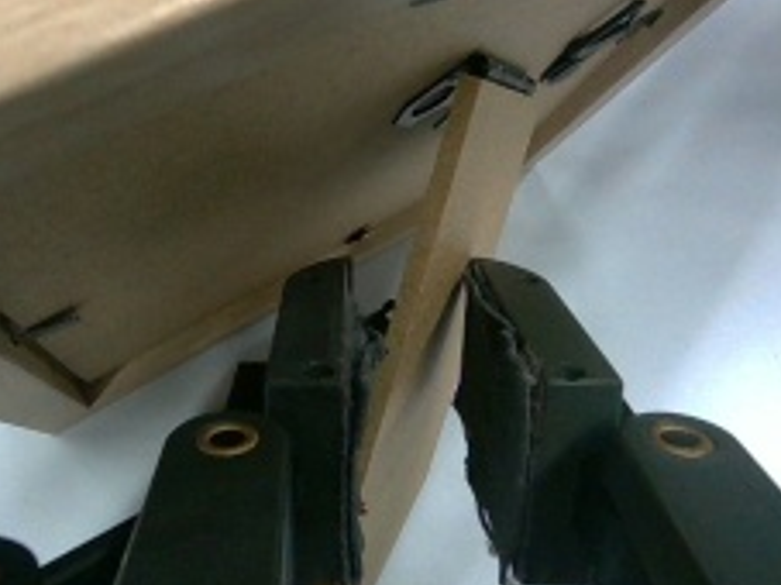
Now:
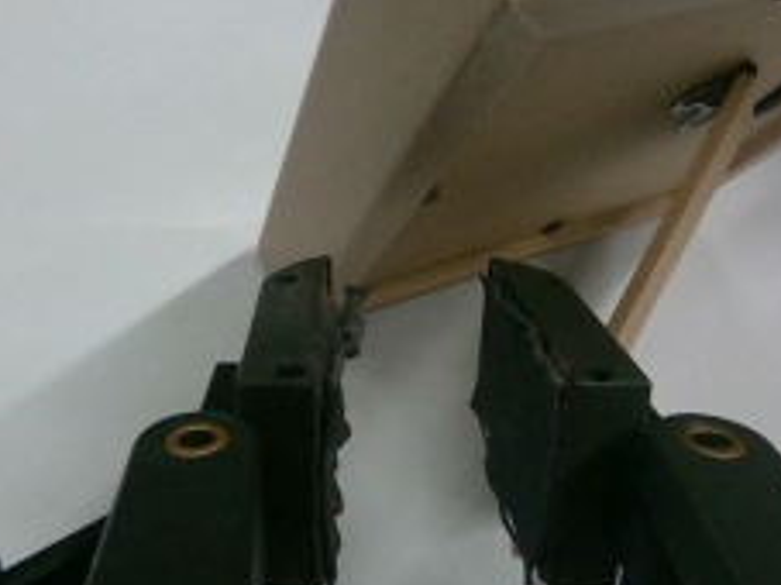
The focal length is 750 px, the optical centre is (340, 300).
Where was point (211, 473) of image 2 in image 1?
on the gripper
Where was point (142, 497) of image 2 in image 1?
on the gripper
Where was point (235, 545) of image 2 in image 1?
on the gripper
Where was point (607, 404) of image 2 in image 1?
on the gripper
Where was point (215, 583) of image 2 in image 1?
on the gripper
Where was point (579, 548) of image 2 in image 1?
on the gripper
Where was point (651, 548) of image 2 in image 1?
on the gripper
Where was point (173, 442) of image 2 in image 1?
on the gripper
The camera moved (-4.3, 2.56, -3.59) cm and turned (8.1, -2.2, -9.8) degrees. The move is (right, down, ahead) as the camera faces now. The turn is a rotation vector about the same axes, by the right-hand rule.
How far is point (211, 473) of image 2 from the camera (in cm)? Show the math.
Match in image 1: it moves with the camera, so can't triangulate
Estimated depth ≈ 6.5 cm
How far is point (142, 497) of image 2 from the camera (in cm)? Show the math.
Match in image 1: it moves with the camera, so can't triangulate
Estimated depth ≈ 6.3 cm
